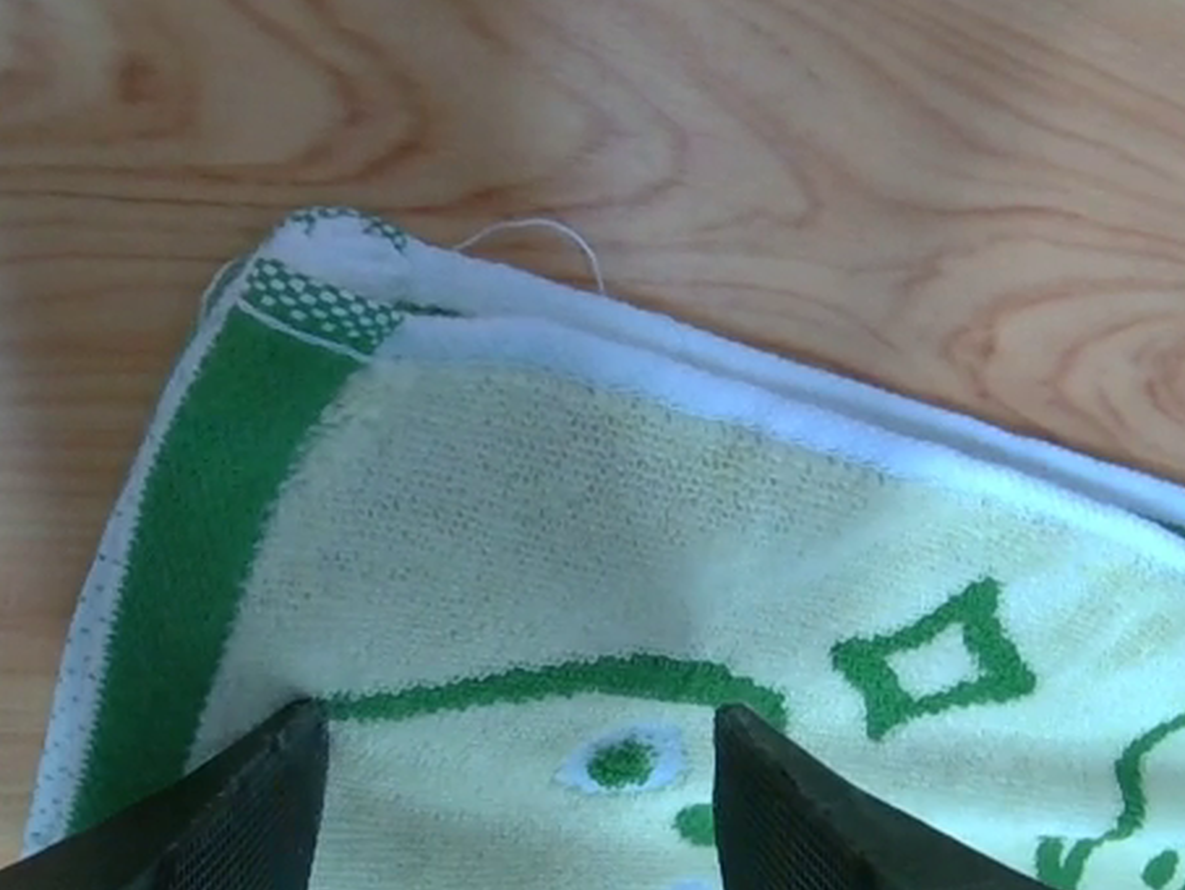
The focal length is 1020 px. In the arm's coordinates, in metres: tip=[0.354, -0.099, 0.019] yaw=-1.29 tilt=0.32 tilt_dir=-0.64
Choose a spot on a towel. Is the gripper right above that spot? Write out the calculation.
Towel: pixel (494, 510)
Where the gripper would land: (507, 712)
Offset right in the image ≈ -0.001 m
Offset up in the image ≈ 0.035 m
Image right, in the arm's axes = (cos(yaw), sin(yaw)) = (cos(-1.29), sin(-1.29)) = (0.277, -0.961)
Image up, in the arm's axes = (-sin(yaw), cos(yaw)) = (0.961, 0.277)
Move = offset right × image right + offset up × image up = -0.001 × (0.277, -0.961) + 0.035 × (0.961, 0.277) = (0.033, 0.011) m
Goal = tip + move = (0.354, -0.099) + (0.033, 0.011) = (0.387, -0.088) m
Length of the move = √(0.033² + 0.011²) = 0.035 m
Lined up (within 0.02 m)? 0.035 ≥ 0.02, so no
